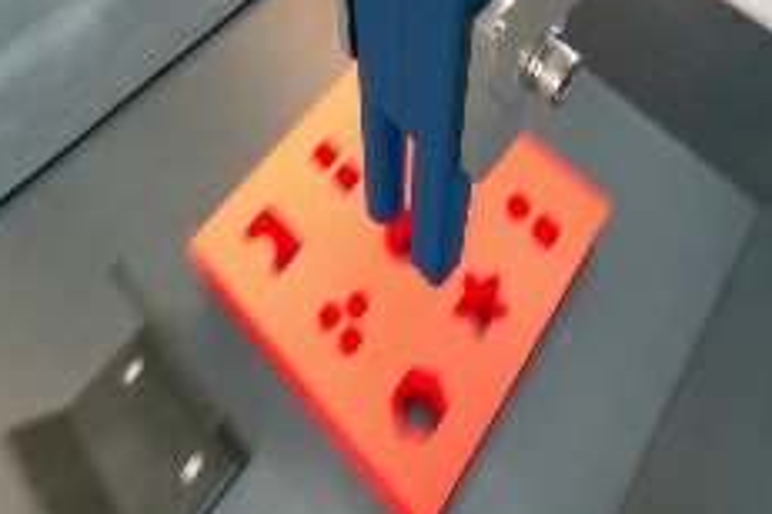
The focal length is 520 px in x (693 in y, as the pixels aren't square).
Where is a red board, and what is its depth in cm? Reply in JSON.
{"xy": [406, 375], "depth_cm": 34.9}
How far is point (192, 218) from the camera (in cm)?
45.4
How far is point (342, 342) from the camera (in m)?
0.361
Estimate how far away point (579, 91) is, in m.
0.520
